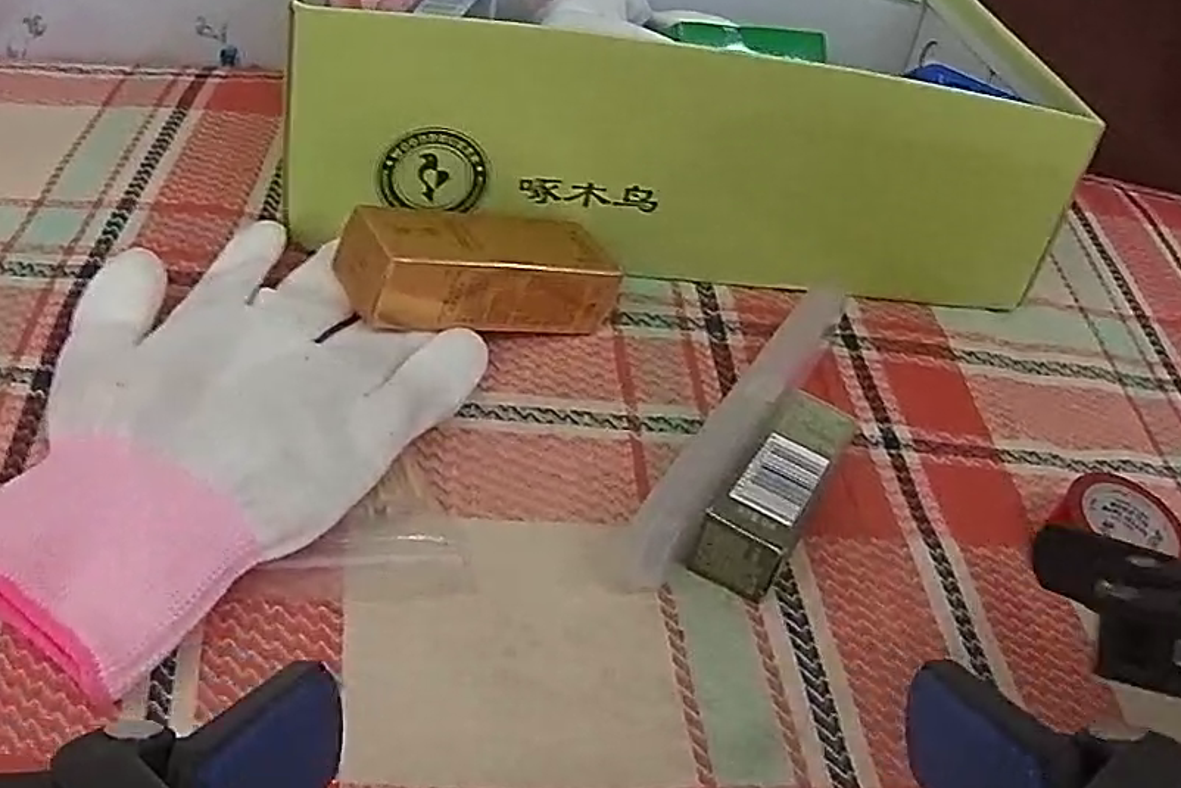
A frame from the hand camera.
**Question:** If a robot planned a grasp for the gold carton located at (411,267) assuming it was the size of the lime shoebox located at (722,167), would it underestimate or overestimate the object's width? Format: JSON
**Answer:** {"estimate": "overestimate"}

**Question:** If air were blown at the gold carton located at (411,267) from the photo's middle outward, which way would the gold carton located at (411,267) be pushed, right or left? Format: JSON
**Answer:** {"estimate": "left"}

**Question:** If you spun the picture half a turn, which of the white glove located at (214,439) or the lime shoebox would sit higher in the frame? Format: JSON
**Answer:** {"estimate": "the white glove"}

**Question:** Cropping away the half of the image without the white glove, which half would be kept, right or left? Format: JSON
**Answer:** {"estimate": "left"}

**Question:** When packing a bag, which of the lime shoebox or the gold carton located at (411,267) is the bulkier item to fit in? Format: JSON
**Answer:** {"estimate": "the lime shoebox"}

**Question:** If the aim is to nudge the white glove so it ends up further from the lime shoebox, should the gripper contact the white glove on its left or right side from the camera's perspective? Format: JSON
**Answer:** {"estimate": "right"}

